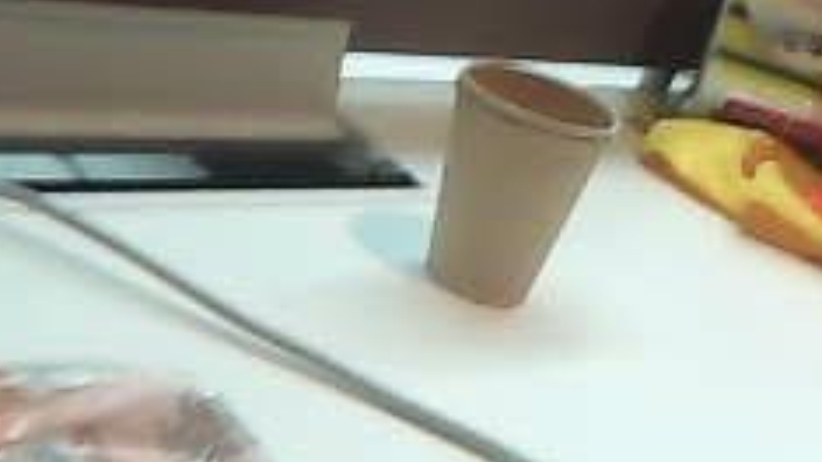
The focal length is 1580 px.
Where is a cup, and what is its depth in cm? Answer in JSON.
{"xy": [533, 138], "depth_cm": 70.9}
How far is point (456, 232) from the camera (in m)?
0.746
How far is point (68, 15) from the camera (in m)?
0.785
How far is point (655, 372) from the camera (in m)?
0.749
